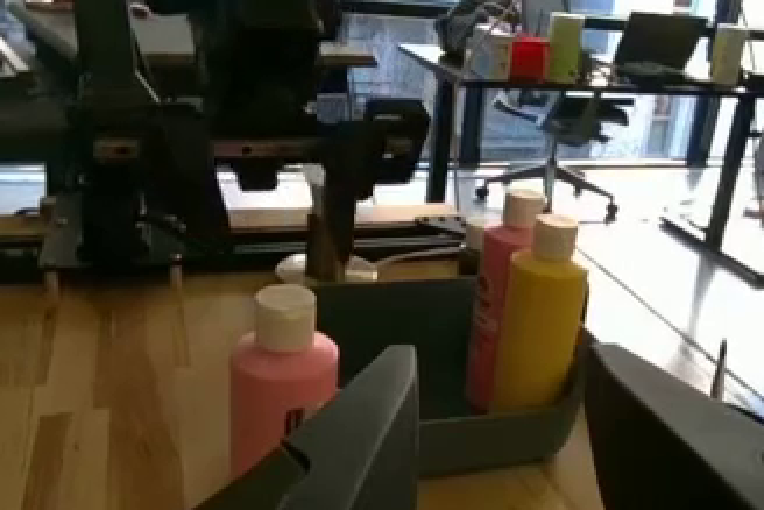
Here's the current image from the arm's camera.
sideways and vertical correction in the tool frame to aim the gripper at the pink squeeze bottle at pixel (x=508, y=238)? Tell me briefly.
It's 0.033 m right and 0.121 m down.
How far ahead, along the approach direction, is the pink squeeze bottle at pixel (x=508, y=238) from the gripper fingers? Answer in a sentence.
Measured along the approach axis, the fingertips are short of the pink squeeze bottle at pixel (x=508, y=238) by 0.379 m.
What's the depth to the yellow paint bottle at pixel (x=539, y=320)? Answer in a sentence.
In camera coordinates, the yellow paint bottle at pixel (x=539, y=320) has a depth of 0.472 m.
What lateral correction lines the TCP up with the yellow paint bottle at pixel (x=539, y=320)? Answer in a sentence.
The left-right offset of the yellow paint bottle at pixel (x=539, y=320) with respect to the end effector is 0.049 m right.
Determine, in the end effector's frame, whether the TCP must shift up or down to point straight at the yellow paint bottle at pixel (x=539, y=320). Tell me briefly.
Shift down.
